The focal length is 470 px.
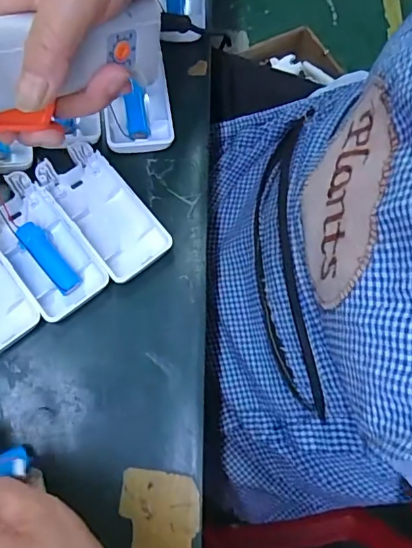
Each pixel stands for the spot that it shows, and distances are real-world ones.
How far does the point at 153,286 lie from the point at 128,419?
0.077 m

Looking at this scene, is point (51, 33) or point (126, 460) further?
point (126, 460)

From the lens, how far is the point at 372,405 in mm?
233

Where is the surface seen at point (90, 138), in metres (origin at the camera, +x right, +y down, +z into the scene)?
(-0.076, -0.089, 0.294)

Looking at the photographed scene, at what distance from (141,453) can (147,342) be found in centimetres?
6.0

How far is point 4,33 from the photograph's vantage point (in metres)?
0.186

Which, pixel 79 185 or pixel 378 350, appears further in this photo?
pixel 79 185

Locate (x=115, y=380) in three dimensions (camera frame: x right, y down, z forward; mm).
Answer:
(-53, 61, 273)

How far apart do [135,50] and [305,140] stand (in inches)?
6.74

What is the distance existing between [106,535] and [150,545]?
2.3cm

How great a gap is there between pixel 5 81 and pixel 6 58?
10 millimetres

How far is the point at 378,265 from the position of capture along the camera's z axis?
237 mm

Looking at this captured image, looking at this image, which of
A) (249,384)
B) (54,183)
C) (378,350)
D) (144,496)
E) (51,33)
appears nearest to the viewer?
(51,33)

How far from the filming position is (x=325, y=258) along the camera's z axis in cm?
28.9

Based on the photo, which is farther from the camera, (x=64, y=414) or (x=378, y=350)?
(x=64, y=414)

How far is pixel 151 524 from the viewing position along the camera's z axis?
259mm

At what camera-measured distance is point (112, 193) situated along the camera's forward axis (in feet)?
0.979

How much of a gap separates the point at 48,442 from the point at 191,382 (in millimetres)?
86

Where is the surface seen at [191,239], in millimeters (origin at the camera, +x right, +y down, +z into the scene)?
(-11, -23, 300)

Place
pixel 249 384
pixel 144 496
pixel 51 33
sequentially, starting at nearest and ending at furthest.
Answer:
pixel 51 33 → pixel 144 496 → pixel 249 384

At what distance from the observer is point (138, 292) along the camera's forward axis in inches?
11.14

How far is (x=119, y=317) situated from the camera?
0.913ft

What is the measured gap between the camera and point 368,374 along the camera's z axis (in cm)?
23.7
